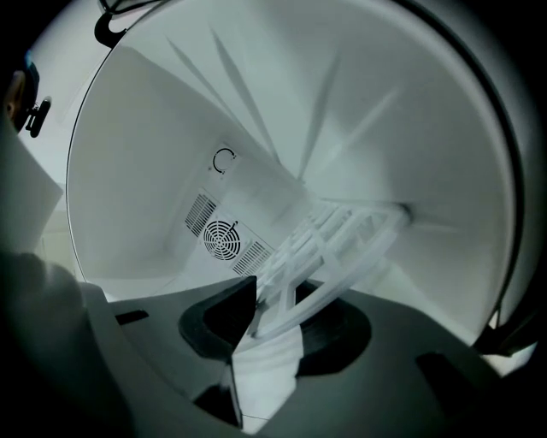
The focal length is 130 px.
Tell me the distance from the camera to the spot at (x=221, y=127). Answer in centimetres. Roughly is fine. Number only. 18
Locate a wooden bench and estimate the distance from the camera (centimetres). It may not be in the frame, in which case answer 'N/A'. N/A
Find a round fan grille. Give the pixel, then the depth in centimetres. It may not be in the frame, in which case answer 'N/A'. (x=222, y=239), 23 cm
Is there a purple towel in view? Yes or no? No.
